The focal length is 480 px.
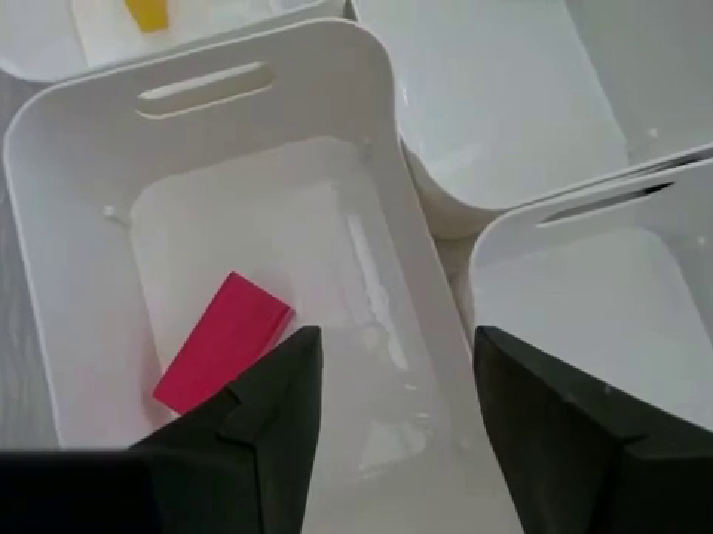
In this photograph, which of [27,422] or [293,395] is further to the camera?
[27,422]

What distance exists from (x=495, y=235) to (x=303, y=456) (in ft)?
0.373

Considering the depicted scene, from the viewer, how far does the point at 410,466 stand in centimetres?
22.2

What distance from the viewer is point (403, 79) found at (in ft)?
0.850

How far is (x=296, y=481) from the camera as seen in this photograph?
7.8 centimetres

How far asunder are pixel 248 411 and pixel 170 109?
0.167 m

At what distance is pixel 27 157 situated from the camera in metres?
0.169

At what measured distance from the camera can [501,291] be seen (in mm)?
239

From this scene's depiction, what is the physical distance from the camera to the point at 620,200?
198 millimetres

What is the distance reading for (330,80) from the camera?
0.670 feet

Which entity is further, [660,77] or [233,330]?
[660,77]

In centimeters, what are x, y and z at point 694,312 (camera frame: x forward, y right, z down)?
(23.9, 16.8, 2.3)

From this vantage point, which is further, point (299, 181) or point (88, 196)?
point (299, 181)

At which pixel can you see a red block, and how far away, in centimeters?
(222,341), 20.1 centimeters

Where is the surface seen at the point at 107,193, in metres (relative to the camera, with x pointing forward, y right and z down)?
(0.218, -0.113, -0.033)

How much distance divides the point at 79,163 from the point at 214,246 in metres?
0.069

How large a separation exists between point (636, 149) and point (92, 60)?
29.0 centimetres

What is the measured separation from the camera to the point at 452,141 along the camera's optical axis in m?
0.253
